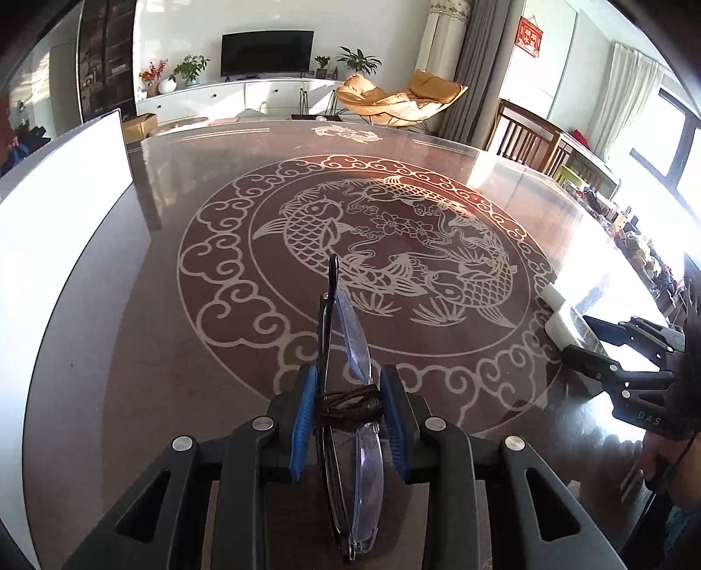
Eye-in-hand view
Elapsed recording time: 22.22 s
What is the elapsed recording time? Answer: 22.22 s
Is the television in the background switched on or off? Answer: It appears to be switched off.
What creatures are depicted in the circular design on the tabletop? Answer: Two fish
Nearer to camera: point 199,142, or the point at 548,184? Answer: point 199,142
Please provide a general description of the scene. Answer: A glossy dark brown table with a circular decorative design fills most of the view, and a black gripper with blue pads holds a pair of glasses above it. A second black gripper is visible at the right, next to a white object. In the background, a bright living room contains a television on a white cabinet, potted plants, a tan chair and curtained windows.
